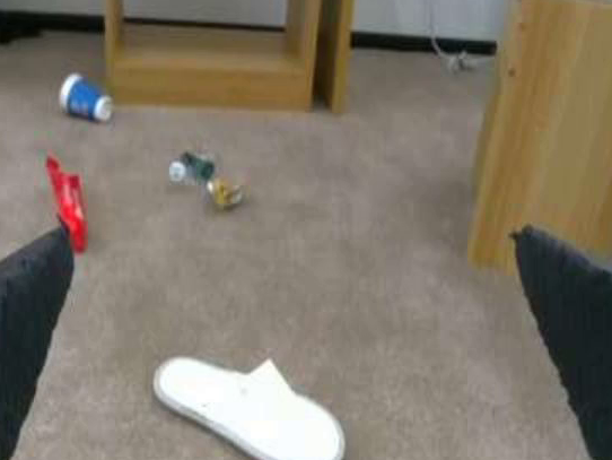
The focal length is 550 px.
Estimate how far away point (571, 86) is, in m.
0.894
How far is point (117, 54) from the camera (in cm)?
151.6
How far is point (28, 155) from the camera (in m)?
1.252
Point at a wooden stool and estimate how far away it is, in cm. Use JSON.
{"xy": [591, 32], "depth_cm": 86.5}
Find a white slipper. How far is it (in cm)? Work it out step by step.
Position in the image: (252, 408)
Endpoints: (176, 358), (342, 457)
Span in the image = √((342 - 176)² + (457 - 358)²) = 193 px
True span ≈ 25.1 cm
Distance from the camera = focal length × true span / span in the image = 550 × 25.1 / 193 = 71.5 cm
